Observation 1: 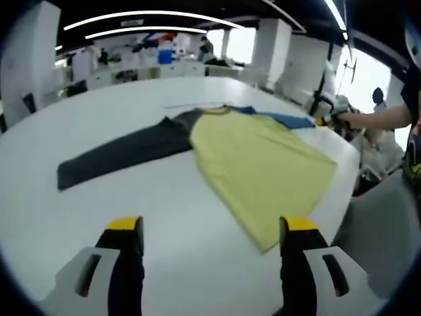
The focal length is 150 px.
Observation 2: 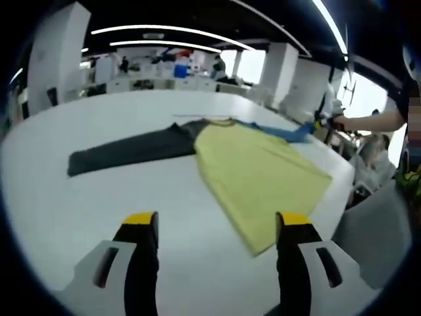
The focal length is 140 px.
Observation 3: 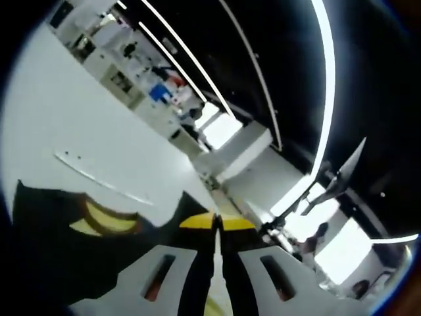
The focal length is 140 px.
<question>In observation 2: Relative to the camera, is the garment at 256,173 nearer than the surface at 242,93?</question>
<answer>Yes</answer>
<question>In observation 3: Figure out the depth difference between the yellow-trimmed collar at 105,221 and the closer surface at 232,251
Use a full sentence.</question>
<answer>The offset in depth of the yellow-trimmed collar at 105,221 relative to the surface at 232,251 is 9.5 cm.</answer>
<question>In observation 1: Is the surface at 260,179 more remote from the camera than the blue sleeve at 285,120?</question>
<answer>No</answer>
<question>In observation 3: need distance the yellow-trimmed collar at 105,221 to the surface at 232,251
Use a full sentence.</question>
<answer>The actual distance between the yellow-trimmed collar at 105,221 and the surface at 232,251 is close to 22.3 cm.</answer>
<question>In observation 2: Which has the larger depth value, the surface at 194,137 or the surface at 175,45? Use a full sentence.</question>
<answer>Between the surface at 194,137 and the surface at 175,45, the greater distance from the camera belongs to the surface at 175,45.</answer>
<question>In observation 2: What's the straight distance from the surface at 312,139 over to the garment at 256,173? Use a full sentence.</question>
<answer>As the crow flies, the surface at 312,139 to the garment at 256,173 is 58.0 cm.</answer>
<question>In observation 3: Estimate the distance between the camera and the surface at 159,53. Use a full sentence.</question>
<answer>In camera coordinates, the surface at 159,53 has a depth of 510.9 cm.</answer>
